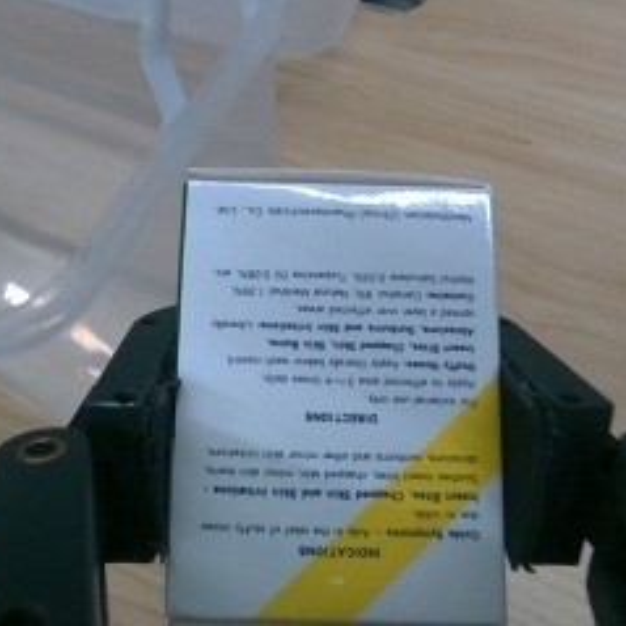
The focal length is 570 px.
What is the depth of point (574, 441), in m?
0.070
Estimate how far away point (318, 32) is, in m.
0.345
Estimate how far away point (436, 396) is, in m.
0.082
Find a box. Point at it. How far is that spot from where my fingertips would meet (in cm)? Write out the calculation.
Where the fingertips would meet: at (313, 344), depth ≈ 11.2 cm
Box: at (336, 506), depth ≈ 7.9 cm
Ahead = object depth − fingertip depth = 7.9 − 11.2 = -3.3 cm
Right of the fingertips ≈ 0.1 cm
Down from the fingertips ≈ 2.1 cm
Distance = √(ahead² + right² + down²) = √((-3.3)² + 0.1² + 2.1²) = 3.9 cm
